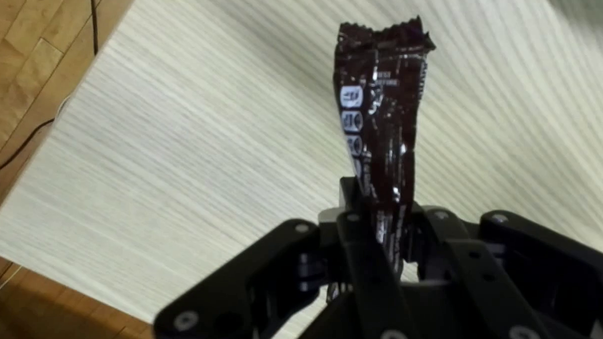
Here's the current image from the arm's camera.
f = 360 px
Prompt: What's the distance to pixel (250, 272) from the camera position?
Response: approx. 3.9 in

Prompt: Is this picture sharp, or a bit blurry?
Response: It's a bit soft and blurry, so the small print is hard to read.

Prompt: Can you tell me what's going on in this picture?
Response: A black robotic gripper is positioned at a dark brown wrapped bar above a pale, streaked surface, with a wooden floor visible at the left.

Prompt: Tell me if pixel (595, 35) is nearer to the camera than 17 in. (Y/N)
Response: Y

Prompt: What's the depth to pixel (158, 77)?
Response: approx. 7.6 in

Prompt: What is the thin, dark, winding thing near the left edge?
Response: A black cable

